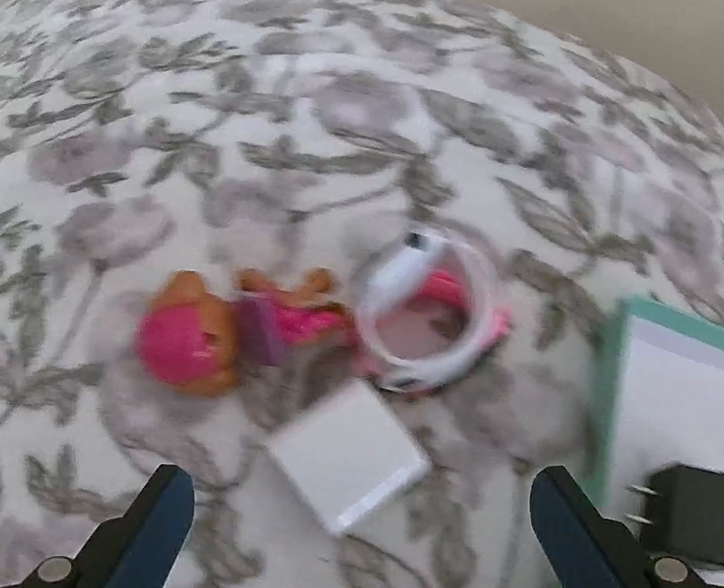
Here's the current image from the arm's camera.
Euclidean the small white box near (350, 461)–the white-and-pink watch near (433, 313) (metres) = 0.082
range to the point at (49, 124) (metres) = 0.264
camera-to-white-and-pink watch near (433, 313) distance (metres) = 0.209
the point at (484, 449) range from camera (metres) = 0.181
